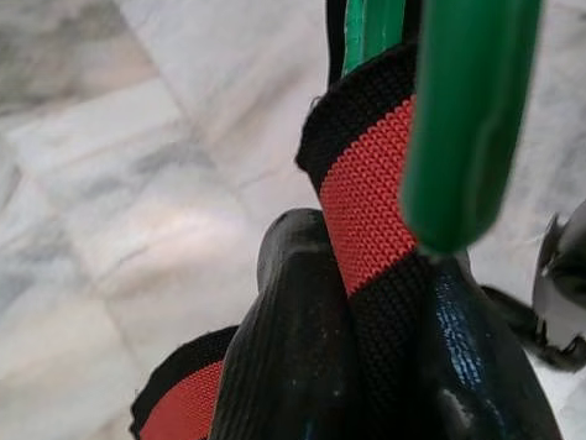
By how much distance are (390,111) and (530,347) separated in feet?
2.445

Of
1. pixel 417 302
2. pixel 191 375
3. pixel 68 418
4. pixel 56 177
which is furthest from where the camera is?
pixel 56 177

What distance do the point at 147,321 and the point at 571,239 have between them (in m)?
0.635

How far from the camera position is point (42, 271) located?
0.865m

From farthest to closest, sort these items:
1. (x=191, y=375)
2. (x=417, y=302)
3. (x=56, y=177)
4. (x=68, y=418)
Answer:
(x=56, y=177)
(x=68, y=418)
(x=191, y=375)
(x=417, y=302)

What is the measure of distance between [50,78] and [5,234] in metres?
0.320

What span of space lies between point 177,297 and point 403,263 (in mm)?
796

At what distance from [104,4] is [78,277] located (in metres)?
0.583

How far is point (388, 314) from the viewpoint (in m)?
0.061

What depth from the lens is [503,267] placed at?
777mm

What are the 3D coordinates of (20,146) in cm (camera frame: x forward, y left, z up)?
(95.2, 50.7, 13.8)

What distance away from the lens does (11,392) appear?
2.629 ft

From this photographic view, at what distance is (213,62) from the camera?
97.5cm

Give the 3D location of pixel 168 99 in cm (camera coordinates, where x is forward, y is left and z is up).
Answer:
(95.5, 23.6, 23.0)

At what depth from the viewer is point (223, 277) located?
828 millimetres

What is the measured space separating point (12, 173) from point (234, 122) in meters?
0.413

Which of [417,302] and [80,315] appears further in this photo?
[80,315]

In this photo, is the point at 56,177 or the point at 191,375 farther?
the point at 56,177

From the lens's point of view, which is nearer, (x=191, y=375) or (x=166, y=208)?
(x=191, y=375)

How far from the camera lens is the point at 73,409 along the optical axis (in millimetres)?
782

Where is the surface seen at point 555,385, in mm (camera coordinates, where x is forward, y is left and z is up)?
(707, -380, -239)

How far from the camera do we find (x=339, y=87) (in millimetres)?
67

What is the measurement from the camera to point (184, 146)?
3.014 ft
